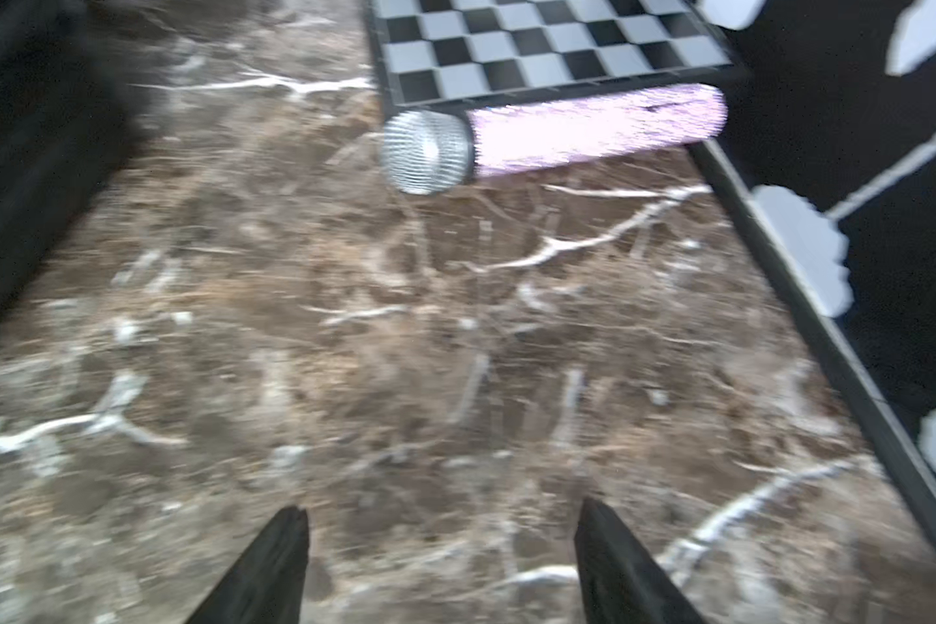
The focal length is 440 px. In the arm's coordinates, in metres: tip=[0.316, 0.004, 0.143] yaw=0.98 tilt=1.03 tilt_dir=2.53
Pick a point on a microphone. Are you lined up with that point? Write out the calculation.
Microphone: pixel (553, 139)
Where the gripper would land if lowered straight down: (427, 551)
Error right in the picture ≈ 0.079 m
Error up in the picture ≈ 0.217 m
Picture right, in the arm's axes = (cos(yaw), sin(yaw)) = (cos(0.98), sin(0.98)) = (0.557, 0.830)
Picture up, in the arm's axes = (-sin(yaw), cos(yaw)) = (-0.830, 0.557)
Move = error right × picture right + error up × picture up = 0.079 × (0.557, 0.830) + 0.217 × (-0.830, 0.557) = (-0.136, 0.186) m
Target = tip + move = (0.316, 0.004) + (-0.136, 0.186) = (0.180, 0.190) m
Distance to move = √((-0.136)² + 0.186²) = 0.230 m
Lined up (within 0.02 m)? 0.230 ≥ 0.02, so no
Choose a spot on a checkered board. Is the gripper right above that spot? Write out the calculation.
Checkered board: pixel (546, 32)
Where the gripper would land if lowered straight down: (427, 551)
Error right in the picture ≈ 0.089 m
Error up in the picture ≈ 0.331 m
Picture right, in the arm's axes = (cos(yaw), sin(yaw)) = (cos(0.98), sin(0.98)) = (0.557, 0.830)
Picture up, in the arm's axes = (-sin(yaw), cos(yaw)) = (-0.830, 0.557)
Move = error right × picture right + error up × picture up = 0.089 × (0.557, 0.830) + 0.331 × (-0.830, 0.557) = (-0.225, 0.258) m
Target = tip + move = (0.316, 0.004) + (-0.225, 0.258) = (0.091, 0.262) m
Distance to move = √((-0.225)² + 0.258²) = 0.342 m
Lined up (within 0.02 m)? 0.342 ≥ 0.02, so no
